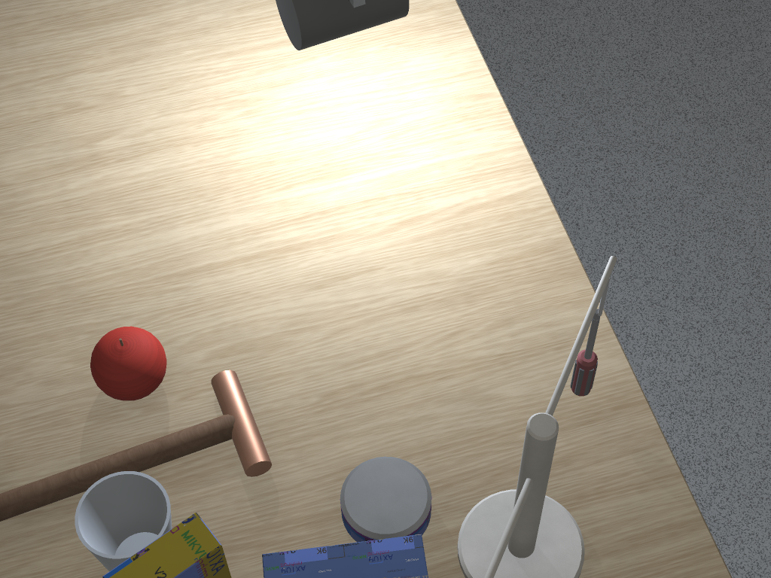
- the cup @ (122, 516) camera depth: 1.139 m.
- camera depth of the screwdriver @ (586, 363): 1.162 m.
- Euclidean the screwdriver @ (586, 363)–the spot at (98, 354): 0.471 m.
